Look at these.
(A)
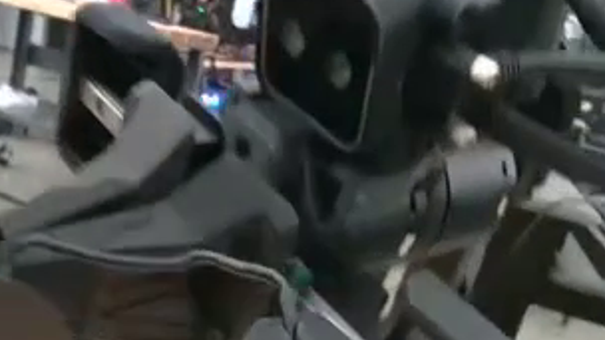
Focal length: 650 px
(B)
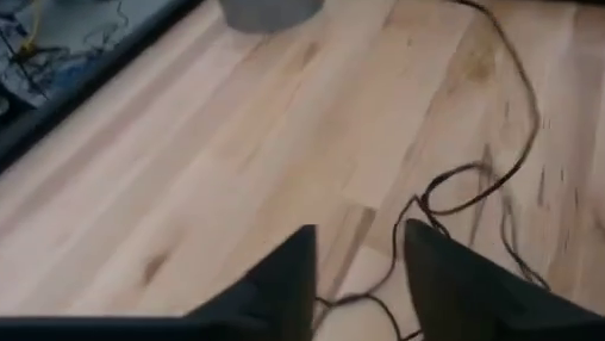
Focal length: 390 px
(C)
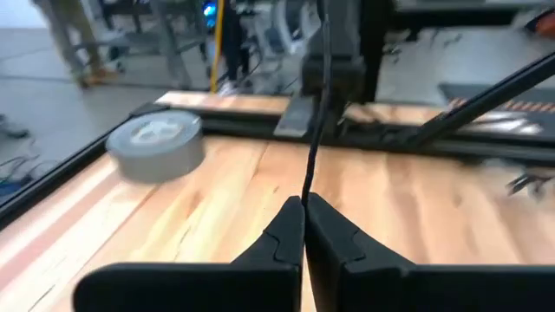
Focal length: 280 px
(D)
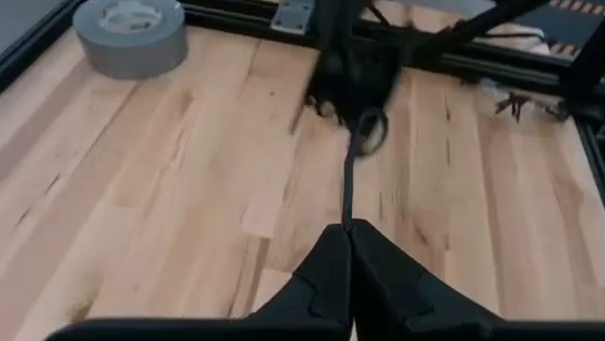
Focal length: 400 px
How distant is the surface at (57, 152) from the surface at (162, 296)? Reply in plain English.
It comes to 20.9cm.
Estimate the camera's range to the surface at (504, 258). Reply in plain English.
40.1cm, roughly.
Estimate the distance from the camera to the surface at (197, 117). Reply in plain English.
Its depth is about 48.2cm.
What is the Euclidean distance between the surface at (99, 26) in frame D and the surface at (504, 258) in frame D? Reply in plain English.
53.7cm
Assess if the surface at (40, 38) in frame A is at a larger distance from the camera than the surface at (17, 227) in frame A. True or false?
true
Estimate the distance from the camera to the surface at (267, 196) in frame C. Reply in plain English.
Around 37.2cm.
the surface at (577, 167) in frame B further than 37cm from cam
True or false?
false
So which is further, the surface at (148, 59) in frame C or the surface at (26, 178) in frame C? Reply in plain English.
That would be the surface at (148, 59) in frame C.
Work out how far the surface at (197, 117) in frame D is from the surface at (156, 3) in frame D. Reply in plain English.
18.5cm or so.
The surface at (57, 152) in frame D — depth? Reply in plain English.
The depth is 43.1cm.
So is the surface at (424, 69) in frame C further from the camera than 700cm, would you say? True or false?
false
